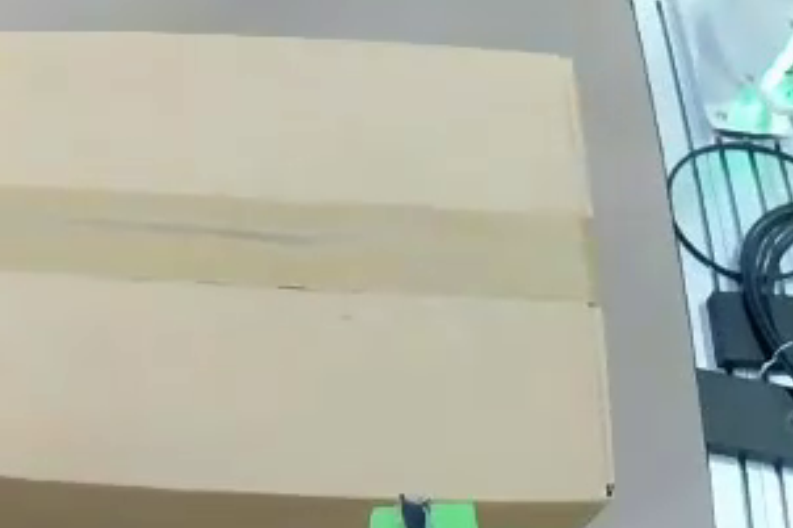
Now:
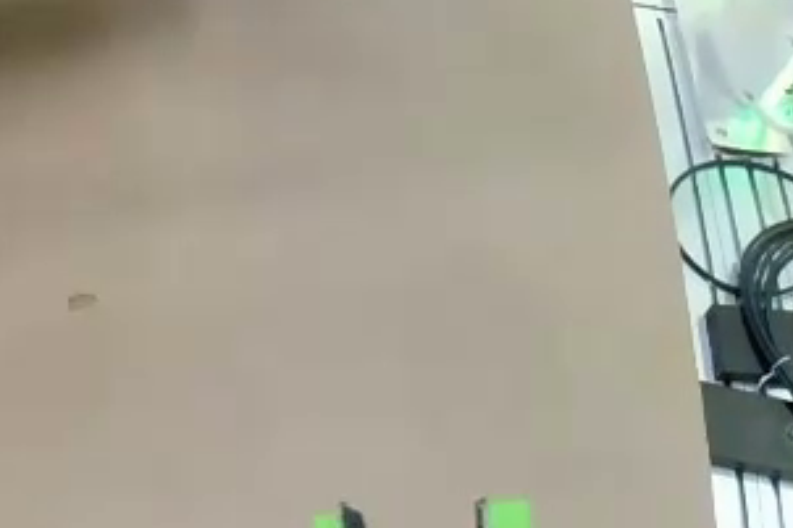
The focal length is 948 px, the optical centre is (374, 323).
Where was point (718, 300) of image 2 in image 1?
[719, 287]
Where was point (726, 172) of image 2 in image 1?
[726, 155]
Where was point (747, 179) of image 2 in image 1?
[748, 163]
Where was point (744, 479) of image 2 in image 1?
[747, 467]
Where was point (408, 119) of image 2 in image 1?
hidden
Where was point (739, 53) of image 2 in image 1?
[737, 35]
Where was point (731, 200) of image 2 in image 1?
[732, 185]
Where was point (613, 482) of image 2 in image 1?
[609, 478]
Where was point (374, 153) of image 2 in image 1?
hidden
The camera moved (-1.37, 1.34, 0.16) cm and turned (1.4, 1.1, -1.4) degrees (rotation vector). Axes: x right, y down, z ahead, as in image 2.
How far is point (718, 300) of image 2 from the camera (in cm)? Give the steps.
Same point in image 1: (719, 287)
Lens distortion: too large to triangulate
Depth: about 72.4 cm
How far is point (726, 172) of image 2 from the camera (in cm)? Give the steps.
Same point in image 1: (726, 155)
Lens distortion: too large to triangulate
Depth: about 79.5 cm
